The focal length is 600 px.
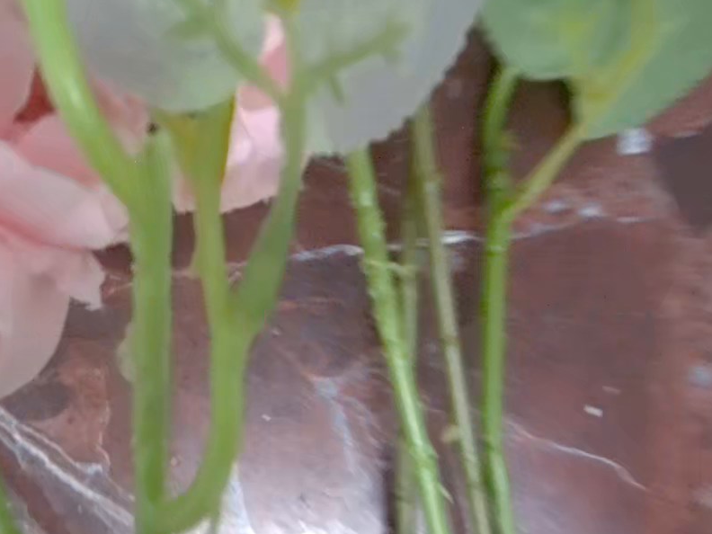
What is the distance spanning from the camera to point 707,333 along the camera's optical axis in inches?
7.24

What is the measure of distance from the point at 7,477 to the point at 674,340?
6.68 inches

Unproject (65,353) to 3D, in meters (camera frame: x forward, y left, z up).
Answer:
(0.135, 0.070, -0.020)

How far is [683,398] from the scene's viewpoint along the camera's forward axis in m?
0.19

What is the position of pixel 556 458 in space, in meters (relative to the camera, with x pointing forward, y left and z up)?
(0.179, -0.047, -0.046)

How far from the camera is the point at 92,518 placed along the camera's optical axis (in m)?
0.14

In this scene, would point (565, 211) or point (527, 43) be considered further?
point (565, 211)

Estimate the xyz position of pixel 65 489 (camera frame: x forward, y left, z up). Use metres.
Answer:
(0.141, 0.073, -0.054)

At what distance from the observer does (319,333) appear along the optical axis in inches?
6.06

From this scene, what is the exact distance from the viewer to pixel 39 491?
0.14 m

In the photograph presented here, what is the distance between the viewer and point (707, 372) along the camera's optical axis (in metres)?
0.19

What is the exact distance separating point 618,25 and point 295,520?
0.13m

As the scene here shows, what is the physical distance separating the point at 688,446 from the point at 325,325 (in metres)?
0.10

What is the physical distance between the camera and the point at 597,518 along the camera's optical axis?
185 mm

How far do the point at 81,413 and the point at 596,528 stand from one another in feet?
0.45

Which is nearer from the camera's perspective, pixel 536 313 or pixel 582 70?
pixel 582 70

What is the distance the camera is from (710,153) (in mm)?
175

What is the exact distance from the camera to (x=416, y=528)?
0.560 ft

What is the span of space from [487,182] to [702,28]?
52 mm
